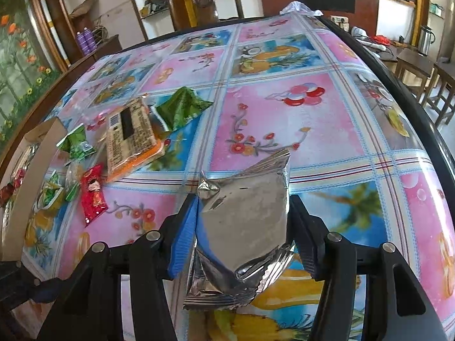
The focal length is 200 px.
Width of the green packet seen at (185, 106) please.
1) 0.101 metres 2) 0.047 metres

2

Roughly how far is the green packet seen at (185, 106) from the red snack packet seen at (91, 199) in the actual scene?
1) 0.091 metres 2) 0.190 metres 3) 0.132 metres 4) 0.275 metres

3

